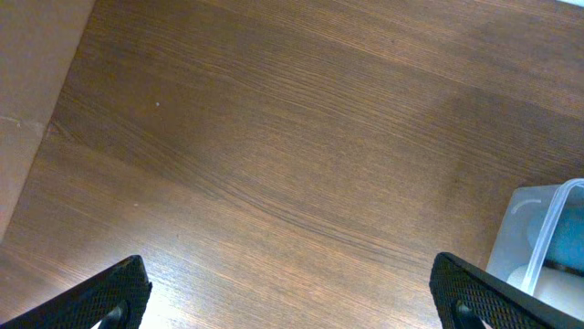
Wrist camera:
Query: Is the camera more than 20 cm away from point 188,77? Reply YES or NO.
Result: YES.
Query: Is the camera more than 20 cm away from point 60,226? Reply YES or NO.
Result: YES.
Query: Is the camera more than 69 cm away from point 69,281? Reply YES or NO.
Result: NO.
